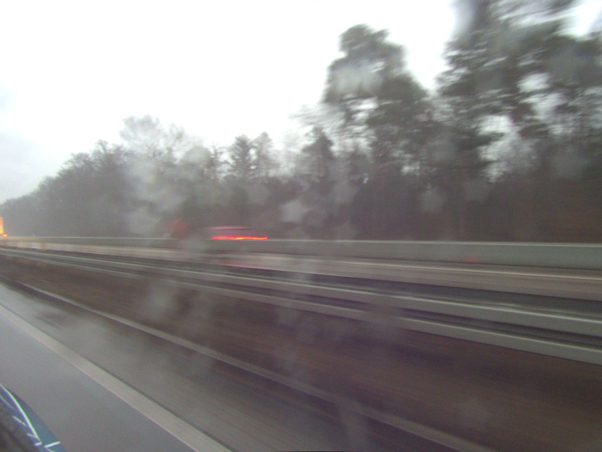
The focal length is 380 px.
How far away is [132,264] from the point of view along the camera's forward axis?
810cm

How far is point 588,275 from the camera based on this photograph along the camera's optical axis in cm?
280

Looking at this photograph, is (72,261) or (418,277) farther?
(72,261)

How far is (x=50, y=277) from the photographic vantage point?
1102 cm

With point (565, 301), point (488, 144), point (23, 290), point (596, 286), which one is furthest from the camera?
point (488, 144)

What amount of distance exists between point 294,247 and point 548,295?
9.27 feet

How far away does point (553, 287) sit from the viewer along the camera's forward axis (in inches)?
130

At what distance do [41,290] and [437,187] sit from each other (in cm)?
2786

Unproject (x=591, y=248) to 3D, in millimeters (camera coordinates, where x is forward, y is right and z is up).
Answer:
(2659, 2140, -159)

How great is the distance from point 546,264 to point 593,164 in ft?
77.7

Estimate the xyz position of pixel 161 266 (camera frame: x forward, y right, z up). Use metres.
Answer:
(7.95, -2.89, -0.82)

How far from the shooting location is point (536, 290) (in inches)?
132

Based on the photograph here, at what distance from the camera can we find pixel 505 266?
3.08m

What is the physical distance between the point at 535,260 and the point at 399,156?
30.4 metres

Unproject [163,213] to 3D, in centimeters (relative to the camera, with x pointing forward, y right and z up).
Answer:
(7288, -2617, 231)

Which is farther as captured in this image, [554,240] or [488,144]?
[488,144]

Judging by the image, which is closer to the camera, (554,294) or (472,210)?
(554,294)

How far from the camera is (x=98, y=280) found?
1050 centimetres

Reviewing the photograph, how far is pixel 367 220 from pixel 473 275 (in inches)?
46.5

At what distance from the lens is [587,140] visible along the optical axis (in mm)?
21586

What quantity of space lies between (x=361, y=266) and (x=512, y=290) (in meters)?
1.50

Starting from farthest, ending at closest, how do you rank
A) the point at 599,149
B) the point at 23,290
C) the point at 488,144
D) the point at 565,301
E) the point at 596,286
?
1. the point at 488,144
2. the point at 599,149
3. the point at 23,290
4. the point at 565,301
5. the point at 596,286

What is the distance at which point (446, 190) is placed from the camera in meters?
31.2
